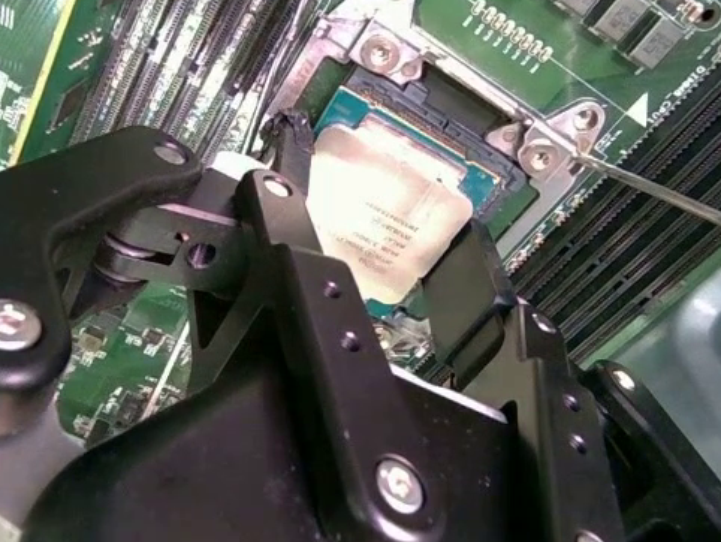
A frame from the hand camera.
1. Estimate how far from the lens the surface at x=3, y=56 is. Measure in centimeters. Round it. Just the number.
14
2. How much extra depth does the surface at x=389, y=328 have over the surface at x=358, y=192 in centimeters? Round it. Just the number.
3
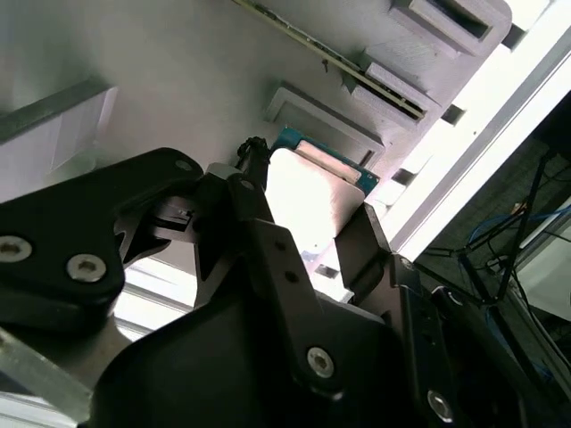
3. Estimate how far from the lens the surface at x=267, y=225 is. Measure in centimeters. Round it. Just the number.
9
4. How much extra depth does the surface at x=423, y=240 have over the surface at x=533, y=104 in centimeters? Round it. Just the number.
5
